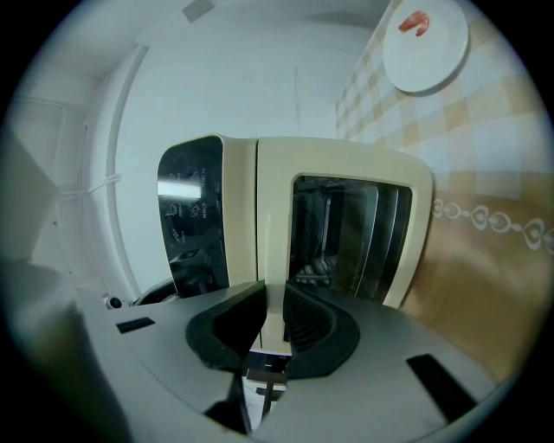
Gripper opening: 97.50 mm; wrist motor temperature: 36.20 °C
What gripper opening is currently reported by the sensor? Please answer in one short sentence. The reported gripper opening is 97.50 mm.
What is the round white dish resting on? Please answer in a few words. A checked tablecloth
Camera-to-spot at pixel (265,189) range in inches? 3.7 inches.
Quick sanity check: the black control panel at (192,208) more than 1.6 inches out from the camera? Reply YES or NO. YES.
Distance, the black control panel at (192,208) to the spot at pixel (253,126) in inches? 17.2 inches.
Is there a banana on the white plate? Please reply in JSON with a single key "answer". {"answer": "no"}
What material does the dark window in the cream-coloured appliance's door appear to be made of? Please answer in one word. Glass
Which has the larger distance to the camera, the spot at pixel (197,149) or the spot at pixel (319,125)? The spot at pixel (319,125).
